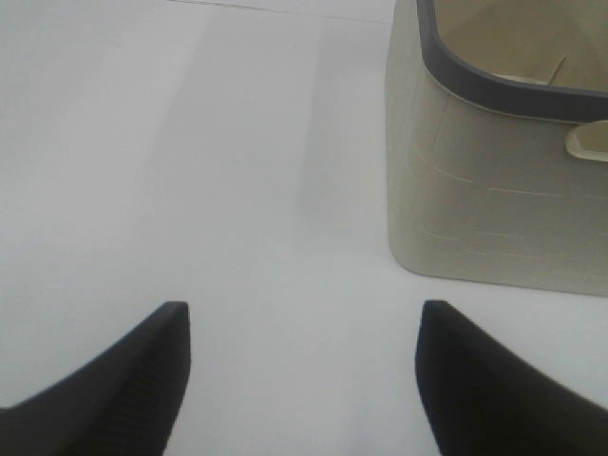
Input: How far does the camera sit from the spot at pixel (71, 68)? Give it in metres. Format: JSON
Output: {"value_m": 0.573}
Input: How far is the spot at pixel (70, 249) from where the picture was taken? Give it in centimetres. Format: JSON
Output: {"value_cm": 41.6}
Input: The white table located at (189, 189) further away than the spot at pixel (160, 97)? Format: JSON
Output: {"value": false}
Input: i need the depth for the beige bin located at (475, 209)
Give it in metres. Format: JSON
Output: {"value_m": 0.338}
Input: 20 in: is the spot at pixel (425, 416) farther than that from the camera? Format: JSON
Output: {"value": false}
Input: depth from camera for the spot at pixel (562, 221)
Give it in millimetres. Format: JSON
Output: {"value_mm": 338}
